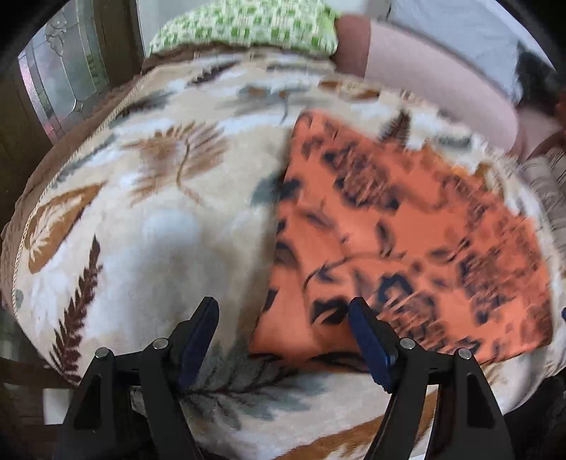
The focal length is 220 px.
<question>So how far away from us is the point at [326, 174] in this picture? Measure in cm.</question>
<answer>about 17.1 cm</answer>
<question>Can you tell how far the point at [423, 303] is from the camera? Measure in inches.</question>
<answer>about 5.1 in</answer>
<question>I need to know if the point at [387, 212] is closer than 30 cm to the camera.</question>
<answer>yes</answer>
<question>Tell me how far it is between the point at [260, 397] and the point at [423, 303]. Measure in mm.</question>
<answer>about 130 mm</answer>
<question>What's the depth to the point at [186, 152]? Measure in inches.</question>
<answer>about 8.3 in</answer>
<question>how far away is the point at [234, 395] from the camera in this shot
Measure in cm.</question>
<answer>about 11.4 cm</answer>
